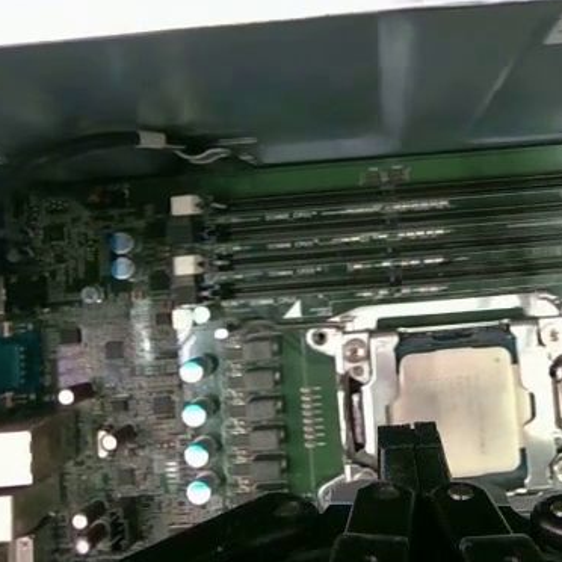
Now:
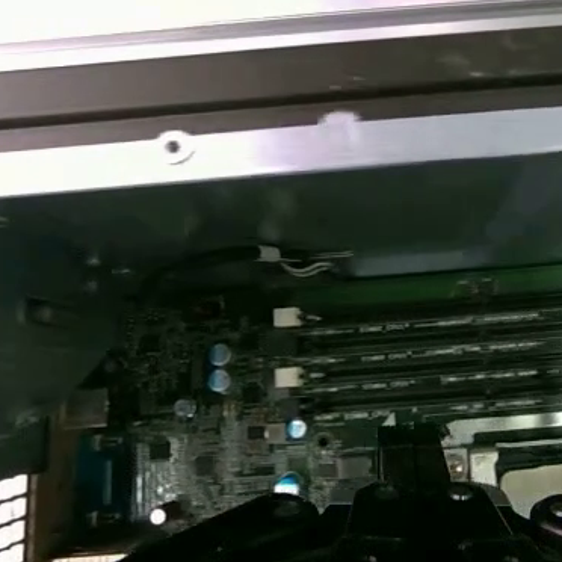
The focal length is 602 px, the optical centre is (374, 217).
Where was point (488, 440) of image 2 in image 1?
[391, 325]
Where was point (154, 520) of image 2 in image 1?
[63, 399]
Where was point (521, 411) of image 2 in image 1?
[425, 297]
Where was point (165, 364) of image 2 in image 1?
[71, 253]
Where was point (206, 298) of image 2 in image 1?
[109, 186]
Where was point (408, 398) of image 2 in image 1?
[314, 284]
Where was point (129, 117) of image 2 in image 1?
moved
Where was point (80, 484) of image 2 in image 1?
out of view
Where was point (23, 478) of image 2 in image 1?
out of view
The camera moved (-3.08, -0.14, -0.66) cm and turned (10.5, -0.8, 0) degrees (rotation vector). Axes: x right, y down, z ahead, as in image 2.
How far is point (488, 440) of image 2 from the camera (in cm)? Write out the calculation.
In image 1: (391, 325)
Lens distortion: small
Without the rotation = (391, 325) rotated by (-10.5, 0.8, 0) degrees = (401, 444)
Disparity in x = 401 - 488 = -87 px
Pixels from centre = 401 - 374 = 27 px
Depth = (focal length * move right - pixels from centre * move ahead) / disparity = (602 * (-3.08) - 27 * (-0.66)) / (-87) = (-1854.16 - (-17.82)) / (-87) = -1836.34 / (-87) = 21.1 cm
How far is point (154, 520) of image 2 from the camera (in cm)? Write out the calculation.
In image 1: (63, 399)
Lens distortion: small
Without the rotation = (63, 399) rotated by (-10.5, 0.8, 0) degrees = (50, 526)
Disparity in x = 50 - 154 = -104 px
Pixels from centre = 50 - 374 = -324 px
Depth = (focal length * move right - pixels from centre * move ahead) / disparity = (602 * (-3.08) - (-324) * (-0.66)) / (-104) = (-1854.16 - 213.84) / (-104) = -2068 / (-104) = 19.9 cm
